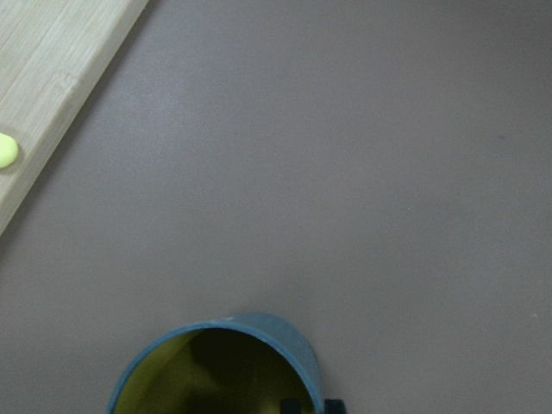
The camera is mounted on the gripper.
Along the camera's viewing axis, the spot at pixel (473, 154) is 0.26 m out.
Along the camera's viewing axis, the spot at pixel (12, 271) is 0.26 m out.
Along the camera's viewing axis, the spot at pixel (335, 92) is 0.27 m out.
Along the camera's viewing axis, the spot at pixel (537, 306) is 0.24 m out.
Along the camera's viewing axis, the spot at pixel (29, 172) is 0.26 m out.
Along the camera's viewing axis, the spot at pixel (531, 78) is 0.27 m out.
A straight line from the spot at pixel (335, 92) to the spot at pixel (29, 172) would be 0.21 m long.
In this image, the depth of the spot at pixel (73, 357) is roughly 0.24 m.
